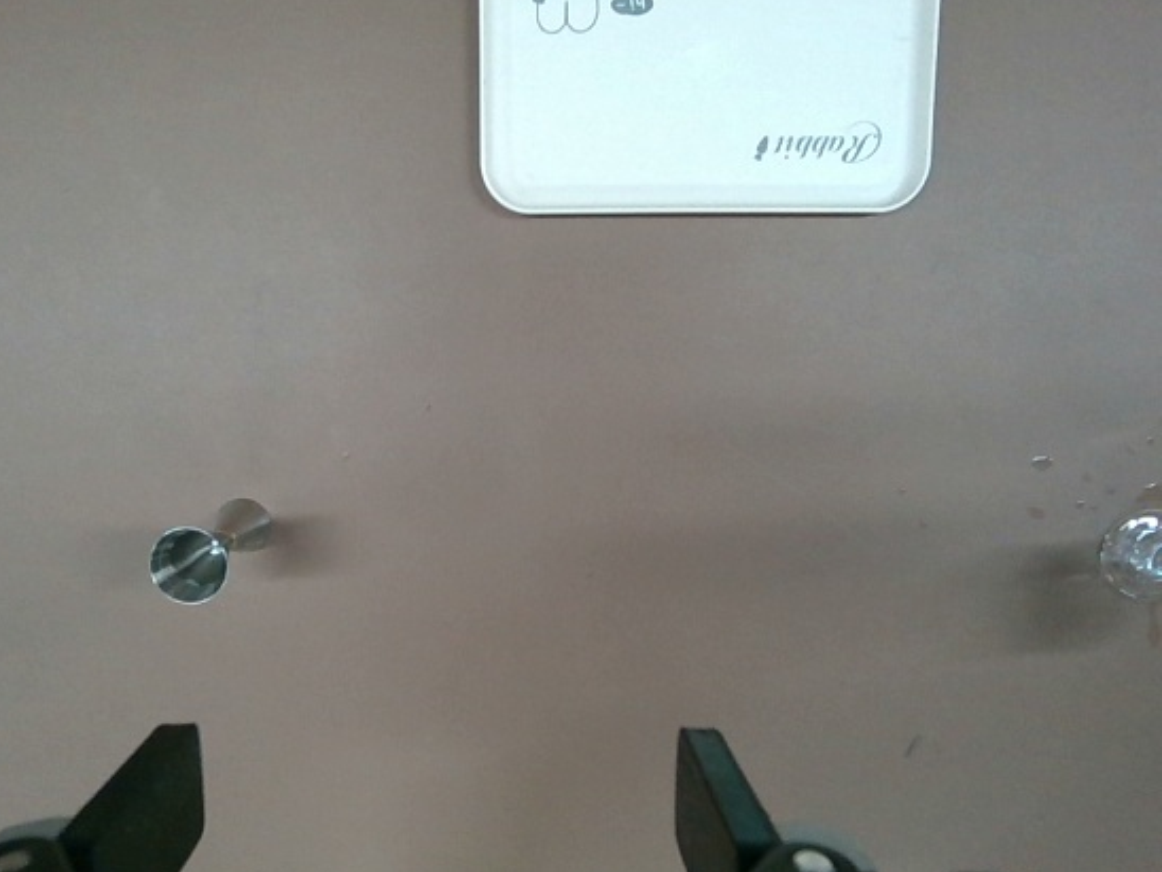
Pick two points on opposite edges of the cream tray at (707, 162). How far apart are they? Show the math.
Real size ≈ 31.2 cm
Edges: (480, 82), (936, 82)
Apparent size = 936 - 480 = 456 px
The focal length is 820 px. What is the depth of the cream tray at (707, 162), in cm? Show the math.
Distance = focal length * real size / apparent size = 820 * 31.2 / 456 = 56.1 cm
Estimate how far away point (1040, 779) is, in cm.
62.8
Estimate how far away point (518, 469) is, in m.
0.596
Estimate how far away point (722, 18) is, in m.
0.553
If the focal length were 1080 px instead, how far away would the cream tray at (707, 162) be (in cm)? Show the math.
Distance = focal length * real size / apparent size = 1080 * 31.2 / 456 = 73.9 cm
